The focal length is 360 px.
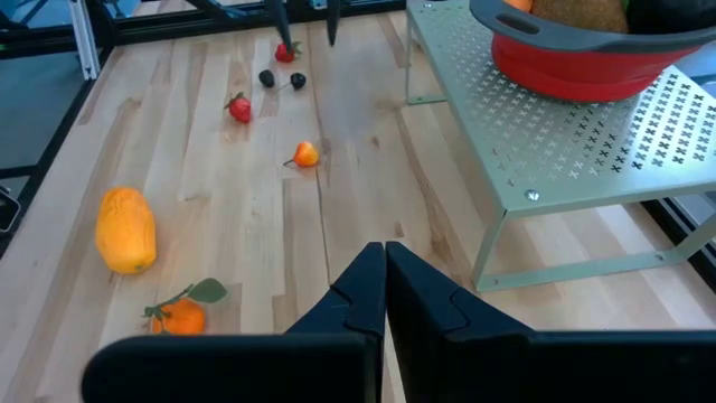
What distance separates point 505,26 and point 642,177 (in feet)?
0.482

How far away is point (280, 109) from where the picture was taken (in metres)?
0.546

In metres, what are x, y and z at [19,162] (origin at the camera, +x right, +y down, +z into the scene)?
(-0.467, -0.051, 0.500)

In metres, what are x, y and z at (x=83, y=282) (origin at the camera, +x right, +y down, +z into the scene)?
(-0.287, 0.087, 0.380)

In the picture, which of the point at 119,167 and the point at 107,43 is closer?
the point at 119,167

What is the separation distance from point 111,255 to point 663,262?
556 mm

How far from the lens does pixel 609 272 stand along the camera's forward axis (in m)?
0.360

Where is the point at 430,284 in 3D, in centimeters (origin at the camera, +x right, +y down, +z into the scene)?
(1.6, 1.8, 7.6)

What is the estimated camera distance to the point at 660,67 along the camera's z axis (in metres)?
0.258

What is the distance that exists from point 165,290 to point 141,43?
1.829 feet

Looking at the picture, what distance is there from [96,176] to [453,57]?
469 millimetres

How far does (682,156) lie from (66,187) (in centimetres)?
65.0

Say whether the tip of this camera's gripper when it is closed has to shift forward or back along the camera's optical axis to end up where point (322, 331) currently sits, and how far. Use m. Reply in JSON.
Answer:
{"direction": "back", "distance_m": 0.051}

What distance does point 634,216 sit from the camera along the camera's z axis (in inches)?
15.75

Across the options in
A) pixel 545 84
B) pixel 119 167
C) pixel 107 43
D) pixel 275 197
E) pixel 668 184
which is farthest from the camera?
pixel 107 43

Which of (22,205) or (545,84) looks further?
(22,205)

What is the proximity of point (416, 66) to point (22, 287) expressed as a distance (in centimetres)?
58.8

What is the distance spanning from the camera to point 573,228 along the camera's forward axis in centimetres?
39.4

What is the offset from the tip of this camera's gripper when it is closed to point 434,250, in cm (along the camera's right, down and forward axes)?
(7.3, 3.5, 27.6)

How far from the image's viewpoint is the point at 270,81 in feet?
1.890

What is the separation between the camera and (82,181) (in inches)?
18.54

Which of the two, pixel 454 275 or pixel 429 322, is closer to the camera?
pixel 429 322

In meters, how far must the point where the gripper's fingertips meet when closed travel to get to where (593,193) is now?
0.215

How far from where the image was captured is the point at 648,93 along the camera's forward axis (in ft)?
1.043

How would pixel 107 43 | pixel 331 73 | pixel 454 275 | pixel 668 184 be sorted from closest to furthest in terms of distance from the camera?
pixel 668 184
pixel 454 275
pixel 331 73
pixel 107 43

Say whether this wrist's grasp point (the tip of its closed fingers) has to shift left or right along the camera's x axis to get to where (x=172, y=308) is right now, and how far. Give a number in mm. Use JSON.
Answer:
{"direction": "left", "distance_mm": 176}

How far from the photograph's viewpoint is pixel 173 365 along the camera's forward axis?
3.4 cm
